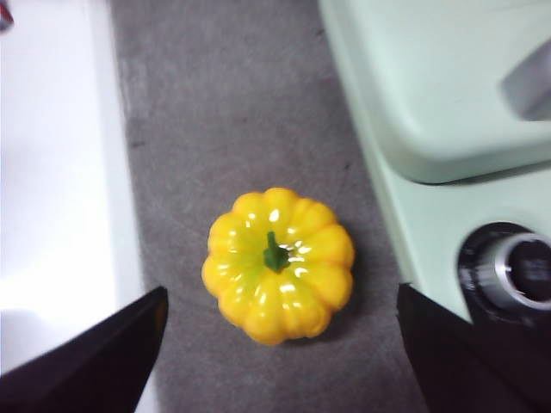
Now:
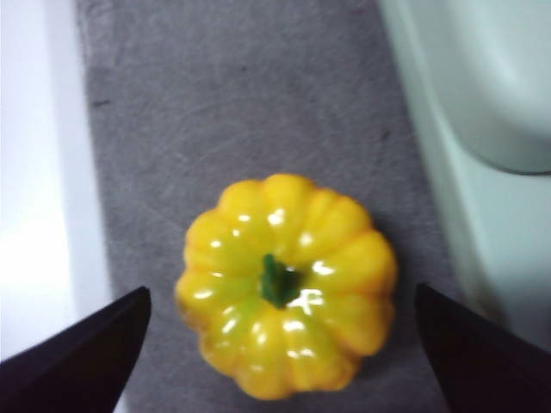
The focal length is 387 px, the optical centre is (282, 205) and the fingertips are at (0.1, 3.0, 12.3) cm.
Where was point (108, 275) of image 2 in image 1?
[141, 270]
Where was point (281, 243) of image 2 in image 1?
[276, 230]
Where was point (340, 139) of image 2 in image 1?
[315, 169]
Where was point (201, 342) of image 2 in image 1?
[222, 300]
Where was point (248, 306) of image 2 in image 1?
[255, 272]
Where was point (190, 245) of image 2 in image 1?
[214, 235]
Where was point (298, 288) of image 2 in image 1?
[288, 259]
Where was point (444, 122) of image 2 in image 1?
[380, 153]
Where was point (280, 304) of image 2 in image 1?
[277, 270]
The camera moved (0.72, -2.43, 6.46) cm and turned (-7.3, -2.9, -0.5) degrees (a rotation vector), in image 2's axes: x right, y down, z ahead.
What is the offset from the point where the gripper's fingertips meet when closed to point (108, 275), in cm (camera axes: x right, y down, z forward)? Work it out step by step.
Same point in image 1: (141, 270)
Lens distortion: small
Corrected for the turn = (141, 270) rotated by (7.3, 2.9, 0.5) degrees = (164, 218)
Parallax in y = 218 - 275 = -57 px
Pixels from centre = 218 - 205 = 13 px
Depth = (focal length * move down - pixels from centre * move ahead) / parallax = (387 * (-2.43) - 13 * 6.46) / (-57) = (-940.41 - 83.98) / (-57) = -1024.39 / (-57) = 18.0 cm
Right of the camera = (x - centre x) * depth / focal length = (108 - 282) * 18.0 / 387 = -8.1 cm
Down from the camera = (y - centre y) * depth / focal length = (275 - 205) * 18.0 / 387 = 3.3 cm
From the fingertips = (right, down, depth) - fingertips = (-8.1, 3.3, 18.0) - (0.1, 3.0, 12.3) = (-8.2, 0.3, 5.7) cm
Between the fingers? no
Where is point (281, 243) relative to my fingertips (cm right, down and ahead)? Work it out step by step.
Same point in image 1: (276, 230)
Lens distortion: small
Corrected for the turn = (276, 230) rotated by (7.3, 2.9, 0.5) degrees = (296, 181)
Parallax in y = 181 - 243 = -62 px
Pixels from centre = 181 - 205 = -24 px
Depth = (focal length * move down - pixels from centre * move ahead) / parallax = (387 * (-2.43) - (-24) * 6.46) / (-62) = (-940.41 - (-155.04)) / (-62) = -785.37 / (-62) = 12.7 cm
Right of the camera = (x - centre x) * depth / focal length = (281 - 282) * 12.7 / 387 = 0.0 cm
Down from the camera = (y - centre y) * depth / focal length = (243 - 205) * 12.7 / 387 = 1.2 cm
From the fingertips = (right, down, depth) - fingertips = (0.0, 1.2, 12.7) - (0.1, 3.0, 12.3) = (-0.1, -1.8, 0.4) cm
Between the fingers? maybe
